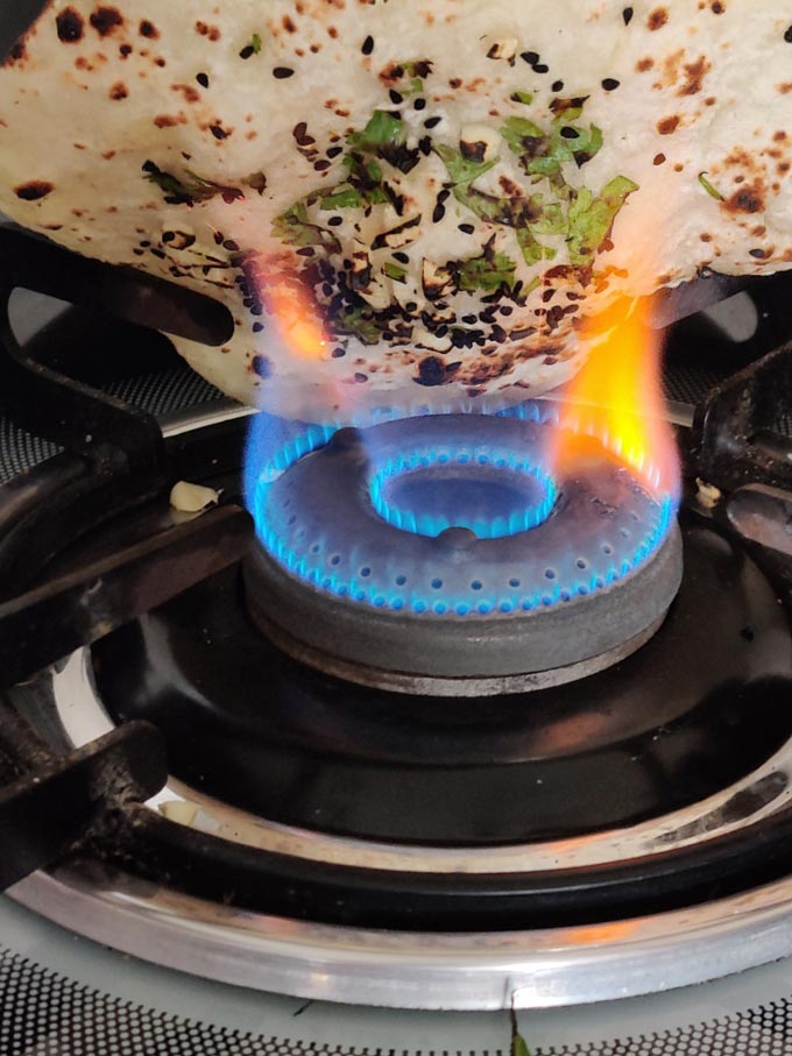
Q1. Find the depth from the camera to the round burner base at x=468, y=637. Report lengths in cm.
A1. Approximately 39.1 cm

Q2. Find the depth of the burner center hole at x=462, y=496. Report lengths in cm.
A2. Approximately 45.0 cm

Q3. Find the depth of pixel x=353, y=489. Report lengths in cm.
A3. Approximately 42.6 cm

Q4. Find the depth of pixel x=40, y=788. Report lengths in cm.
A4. Approximately 33.1 cm

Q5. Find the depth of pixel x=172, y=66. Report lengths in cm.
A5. Approximately 36.0 cm

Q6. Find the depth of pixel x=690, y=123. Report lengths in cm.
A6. Approximately 38.6 cm

